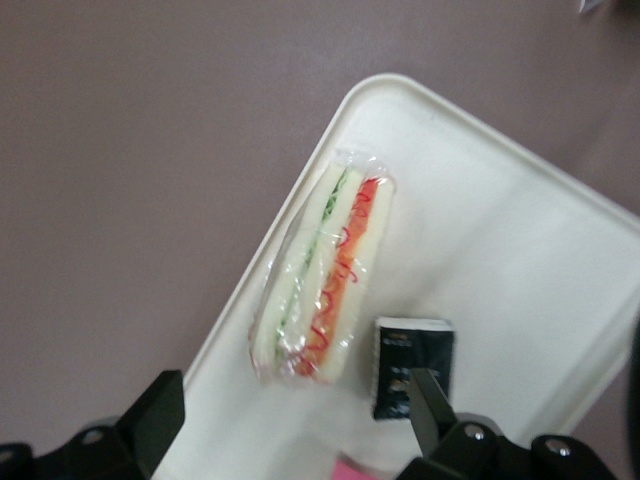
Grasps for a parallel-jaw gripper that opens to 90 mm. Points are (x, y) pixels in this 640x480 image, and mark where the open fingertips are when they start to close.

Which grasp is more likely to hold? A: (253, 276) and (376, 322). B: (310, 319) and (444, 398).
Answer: A

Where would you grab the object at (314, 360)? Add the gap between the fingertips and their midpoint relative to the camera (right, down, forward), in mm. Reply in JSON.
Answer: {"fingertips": [[242, 260], [394, 317]], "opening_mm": 90, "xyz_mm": [-3, 27, 212]}

